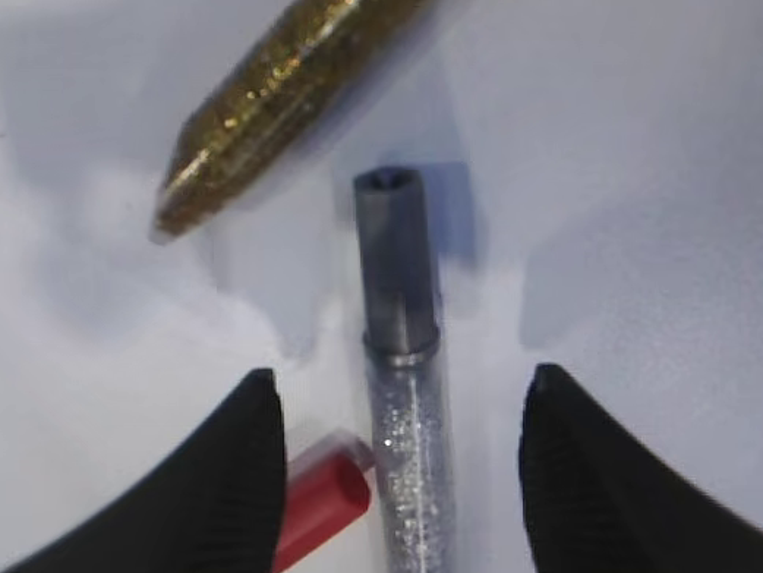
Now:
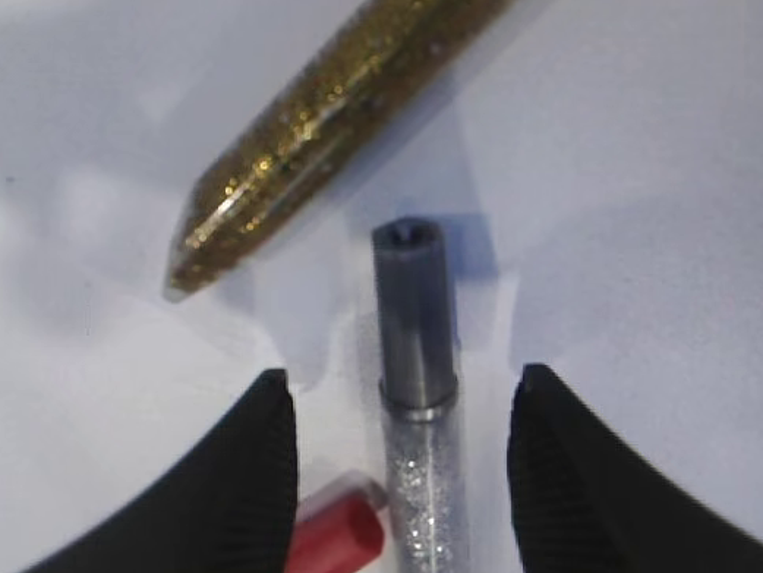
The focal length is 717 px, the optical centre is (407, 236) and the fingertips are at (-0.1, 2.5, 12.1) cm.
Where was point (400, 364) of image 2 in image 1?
[382, 309]
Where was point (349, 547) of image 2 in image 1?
[337, 503]
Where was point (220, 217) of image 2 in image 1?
[205, 158]
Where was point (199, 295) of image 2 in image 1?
[185, 240]
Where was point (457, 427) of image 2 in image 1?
[440, 376]
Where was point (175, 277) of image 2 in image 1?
[160, 219]
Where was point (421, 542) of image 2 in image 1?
[405, 495]
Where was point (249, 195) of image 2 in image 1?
[233, 134]
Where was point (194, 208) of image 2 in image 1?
[180, 150]
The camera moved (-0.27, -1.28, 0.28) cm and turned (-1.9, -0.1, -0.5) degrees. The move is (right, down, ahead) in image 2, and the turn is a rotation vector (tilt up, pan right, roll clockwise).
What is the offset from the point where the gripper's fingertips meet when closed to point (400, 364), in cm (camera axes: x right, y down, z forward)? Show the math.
In image 1: (382, 309)
Lens distortion: small
With the camera's turn undone = (382, 309) rotated by (1.9, 0.1, 0.5) degrees = (383, 285)
Shift in y = 285 - 364 = -79 px
Pixels from centre = 285 - 236 = 49 px
Depth = (focal length · move down - pixels from centre · move ahead) / shift = (717 · (-1.28) - 49 · 0.28) / (-79) = (-917.76 - 13.72) / (-79) = -931.48 / (-79) = 11.8 cm
Right of the camera = (x - centre x) · depth / focal length = (400 - 407) · 11.8 / 717 = -0.1 cm
Down from the camera = (y - centre y) · depth / focal length = (364 - 236) · 11.8 / 717 = 2.1 cm
From the fingertips = (right, down, depth) - fingertips = (-0.1, 2.1, 11.8) - (-0.1, 2.5, 12.1) = (0.0, -0.4, -0.3) cm
Would closing now pinch that exact spot? yes
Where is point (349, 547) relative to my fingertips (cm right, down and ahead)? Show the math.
In image 1: (337, 503)
Lens distortion: small
With the camera's turn undone = (337, 503) rotated by (1.9, 0.1, 0.5) degrees = (337, 476)
Shift in y = 476 - 547 = -71 px
Pixels from centre = 476 - 236 = 240 px
Depth = (focal length · move down - pixels from centre · move ahead) / shift = (717 · (-1.28) - 240 · 0.28) / (-71) = (-917.76 - 67.2) / (-71) = -984.96 / (-71) = 13.9 cm
Right of the camera = (x - centre x) · depth / focal length = (349 - 407) · 13.9 / 717 = -1.1 cm
Down from the camera = (y - centre y) · depth / focal length = (547 - 236) · 13.9 / 717 = 6.0 cm
From the fingertips = (right, down, depth) - fingertips = (-1.1, 6.0, 13.9) - (-0.1, 2.5, 12.1) = (-1.0, 3.5, 1.8) cm
Would closing now pinch that exact spot? no
